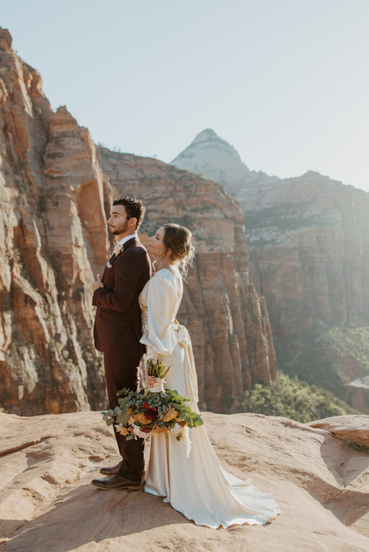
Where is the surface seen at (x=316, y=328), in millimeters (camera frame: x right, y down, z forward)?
(18328, 7323, 54719)

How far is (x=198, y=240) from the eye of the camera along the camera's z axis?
3503 centimetres

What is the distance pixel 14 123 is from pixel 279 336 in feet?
153

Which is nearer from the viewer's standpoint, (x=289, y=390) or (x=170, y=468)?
(x=170, y=468)

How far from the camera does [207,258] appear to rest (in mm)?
34312

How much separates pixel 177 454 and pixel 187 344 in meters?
0.92

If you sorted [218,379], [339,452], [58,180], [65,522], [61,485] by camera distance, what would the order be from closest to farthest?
1. [65,522]
2. [61,485]
3. [339,452]
4. [58,180]
5. [218,379]

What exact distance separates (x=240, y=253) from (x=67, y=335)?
2617 centimetres

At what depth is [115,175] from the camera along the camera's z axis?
3941cm

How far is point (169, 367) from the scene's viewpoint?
3.32m

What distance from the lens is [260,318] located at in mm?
37875

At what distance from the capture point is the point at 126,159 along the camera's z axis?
42.0m

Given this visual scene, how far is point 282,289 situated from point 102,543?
57.4m

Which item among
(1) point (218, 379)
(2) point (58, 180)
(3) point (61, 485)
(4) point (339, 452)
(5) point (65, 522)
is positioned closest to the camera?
(5) point (65, 522)

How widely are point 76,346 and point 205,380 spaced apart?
707 inches

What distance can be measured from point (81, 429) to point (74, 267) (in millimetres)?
11180

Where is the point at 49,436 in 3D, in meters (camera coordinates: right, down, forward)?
(-1.78, 2.13, 5.21)

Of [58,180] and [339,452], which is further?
[58,180]

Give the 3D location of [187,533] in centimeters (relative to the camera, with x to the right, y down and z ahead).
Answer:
(2, 185, 282)

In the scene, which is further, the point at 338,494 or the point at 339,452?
the point at 339,452

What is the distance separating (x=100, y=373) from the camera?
16234 mm

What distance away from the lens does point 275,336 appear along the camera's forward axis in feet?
179

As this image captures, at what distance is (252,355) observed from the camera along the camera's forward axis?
37.1 metres
